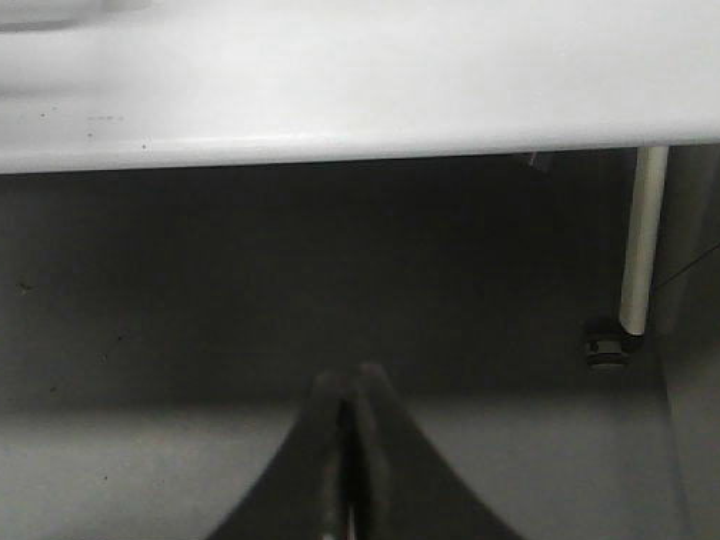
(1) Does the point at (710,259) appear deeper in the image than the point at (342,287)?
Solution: nope
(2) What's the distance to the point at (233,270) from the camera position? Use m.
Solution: 1.097 metres
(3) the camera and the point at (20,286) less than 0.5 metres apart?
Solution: nope
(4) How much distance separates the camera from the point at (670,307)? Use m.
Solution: 0.868 metres
